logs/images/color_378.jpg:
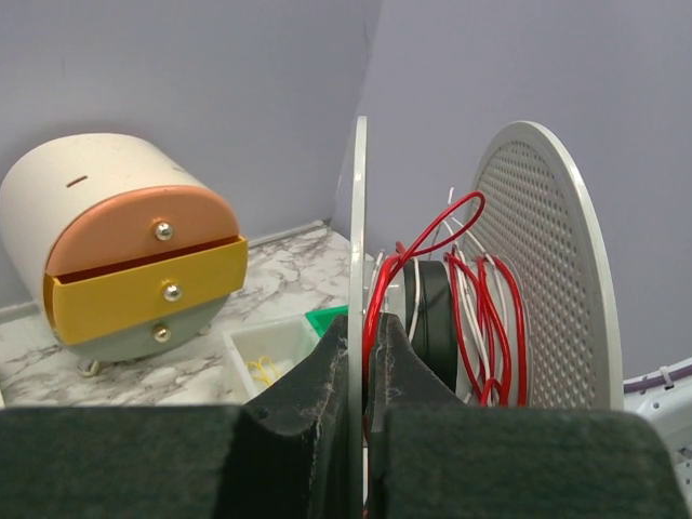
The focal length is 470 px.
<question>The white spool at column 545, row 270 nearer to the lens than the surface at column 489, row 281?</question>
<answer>Yes.</answer>
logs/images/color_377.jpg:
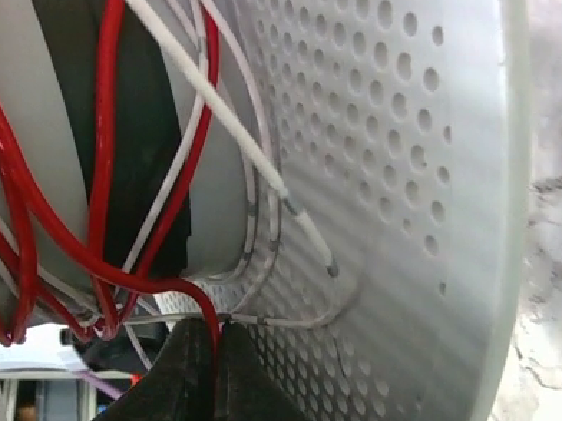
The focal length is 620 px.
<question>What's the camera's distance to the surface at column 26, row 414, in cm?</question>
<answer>About 249.2 centimetres.</answer>
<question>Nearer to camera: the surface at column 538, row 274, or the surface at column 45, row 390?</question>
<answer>The surface at column 538, row 274.</answer>
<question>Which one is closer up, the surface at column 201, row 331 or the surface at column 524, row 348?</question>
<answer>The surface at column 201, row 331.</answer>
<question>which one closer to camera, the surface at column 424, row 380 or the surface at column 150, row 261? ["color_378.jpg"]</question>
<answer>The surface at column 424, row 380.</answer>
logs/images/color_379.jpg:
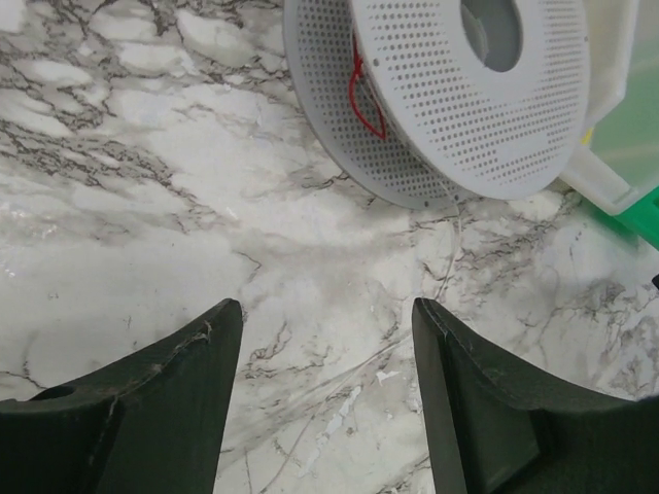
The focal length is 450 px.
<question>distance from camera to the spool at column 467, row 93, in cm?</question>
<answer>About 23.0 centimetres.</answer>
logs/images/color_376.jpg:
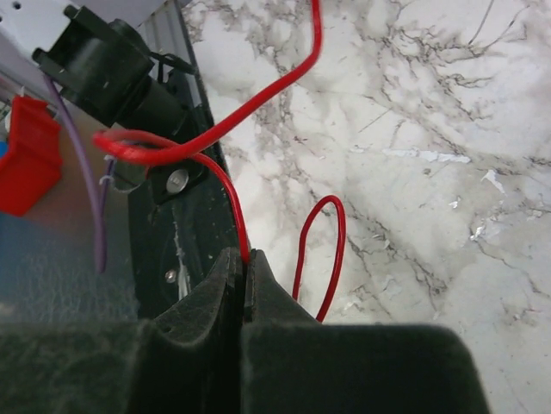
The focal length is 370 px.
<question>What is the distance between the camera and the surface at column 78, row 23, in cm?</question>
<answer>About 30.9 centimetres.</answer>
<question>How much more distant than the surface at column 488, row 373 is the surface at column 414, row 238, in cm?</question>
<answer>About 4.8 centimetres.</answer>
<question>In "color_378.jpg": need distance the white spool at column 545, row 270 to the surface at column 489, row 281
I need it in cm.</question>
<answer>About 3.1 centimetres.</answer>
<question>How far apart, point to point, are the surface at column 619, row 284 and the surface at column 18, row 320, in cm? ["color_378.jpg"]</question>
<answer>About 87.3 centimetres.</answer>
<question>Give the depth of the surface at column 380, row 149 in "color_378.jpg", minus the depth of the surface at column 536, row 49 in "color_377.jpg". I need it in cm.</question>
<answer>74.0 centimetres.</answer>
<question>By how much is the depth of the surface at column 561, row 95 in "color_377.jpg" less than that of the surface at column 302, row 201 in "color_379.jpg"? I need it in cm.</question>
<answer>4.6 centimetres.</answer>
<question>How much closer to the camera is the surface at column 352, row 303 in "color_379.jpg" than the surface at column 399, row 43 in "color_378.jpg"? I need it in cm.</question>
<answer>59.4 centimetres.</answer>
